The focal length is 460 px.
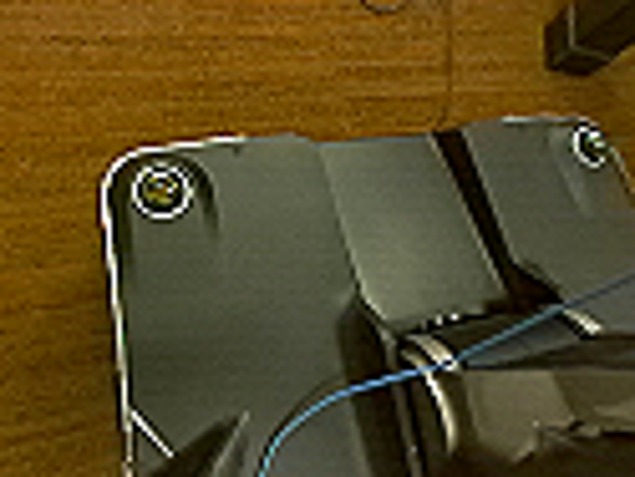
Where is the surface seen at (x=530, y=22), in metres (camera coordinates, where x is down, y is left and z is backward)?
(-0.483, -0.476, -1.030)

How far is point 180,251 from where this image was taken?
0.432 metres

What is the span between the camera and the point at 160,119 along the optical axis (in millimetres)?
759

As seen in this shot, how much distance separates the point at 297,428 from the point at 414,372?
11.3 centimetres

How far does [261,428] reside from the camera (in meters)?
0.396

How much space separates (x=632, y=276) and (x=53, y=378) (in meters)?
0.736

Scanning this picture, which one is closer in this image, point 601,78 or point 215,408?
point 215,408

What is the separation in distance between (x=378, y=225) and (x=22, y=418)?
1.784 ft

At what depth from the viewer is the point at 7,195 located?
0.676 m

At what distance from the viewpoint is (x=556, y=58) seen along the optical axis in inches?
39.08

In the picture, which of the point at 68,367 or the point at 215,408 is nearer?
the point at 215,408

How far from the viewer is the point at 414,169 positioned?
57.3cm

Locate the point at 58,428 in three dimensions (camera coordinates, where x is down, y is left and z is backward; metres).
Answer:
(0.262, 0.356, -0.630)

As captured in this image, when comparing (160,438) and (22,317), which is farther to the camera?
(22,317)

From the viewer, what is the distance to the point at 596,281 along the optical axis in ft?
1.815

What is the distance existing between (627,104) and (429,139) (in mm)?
760

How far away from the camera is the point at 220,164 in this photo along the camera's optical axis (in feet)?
1.543

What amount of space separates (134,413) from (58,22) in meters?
0.678

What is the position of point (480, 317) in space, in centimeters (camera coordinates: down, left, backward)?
(8.3, -17.2, -48.8)

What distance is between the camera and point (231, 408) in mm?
399

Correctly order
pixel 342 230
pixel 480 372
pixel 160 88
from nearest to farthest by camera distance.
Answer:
pixel 480 372 < pixel 342 230 < pixel 160 88

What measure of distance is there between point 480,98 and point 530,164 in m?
0.415

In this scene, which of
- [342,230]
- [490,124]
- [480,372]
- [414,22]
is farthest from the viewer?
[414,22]
